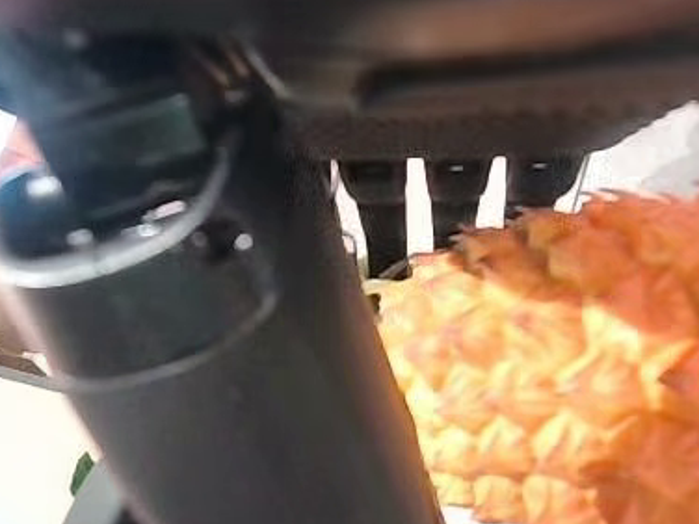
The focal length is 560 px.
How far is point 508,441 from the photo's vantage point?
0.103 m

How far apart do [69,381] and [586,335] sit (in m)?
0.089

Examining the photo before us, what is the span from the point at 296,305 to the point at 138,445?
24mm

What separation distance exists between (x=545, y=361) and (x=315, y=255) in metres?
0.061

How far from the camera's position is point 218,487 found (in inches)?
2.76

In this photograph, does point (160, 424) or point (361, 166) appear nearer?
point (160, 424)

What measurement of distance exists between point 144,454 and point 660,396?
0.090 meters

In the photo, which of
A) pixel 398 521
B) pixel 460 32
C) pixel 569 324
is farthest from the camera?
pixel 569 324

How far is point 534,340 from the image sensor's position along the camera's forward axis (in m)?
0.110

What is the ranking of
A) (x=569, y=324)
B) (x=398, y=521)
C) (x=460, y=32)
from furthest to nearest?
(x=569, y=324) > (x=398, y=521) > (x=460, y=32)

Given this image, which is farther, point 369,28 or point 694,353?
point 694,353

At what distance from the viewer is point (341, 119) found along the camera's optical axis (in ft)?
0.211

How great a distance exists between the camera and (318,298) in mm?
68

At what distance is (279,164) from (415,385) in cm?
6.3

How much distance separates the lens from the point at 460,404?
0.108 meters

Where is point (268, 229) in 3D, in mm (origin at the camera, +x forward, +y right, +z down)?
(63, -9, -3)

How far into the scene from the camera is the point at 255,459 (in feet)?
0.228

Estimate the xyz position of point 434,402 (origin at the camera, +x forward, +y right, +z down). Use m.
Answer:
(0.110, 0.017, 0.028)

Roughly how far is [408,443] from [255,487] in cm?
2.7

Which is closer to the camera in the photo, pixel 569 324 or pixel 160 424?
pixel 160 424

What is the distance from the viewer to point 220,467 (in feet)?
0.225

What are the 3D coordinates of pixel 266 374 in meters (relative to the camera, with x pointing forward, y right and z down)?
(0.065, -0.010, 0.013)

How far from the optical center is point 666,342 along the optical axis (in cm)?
10.2
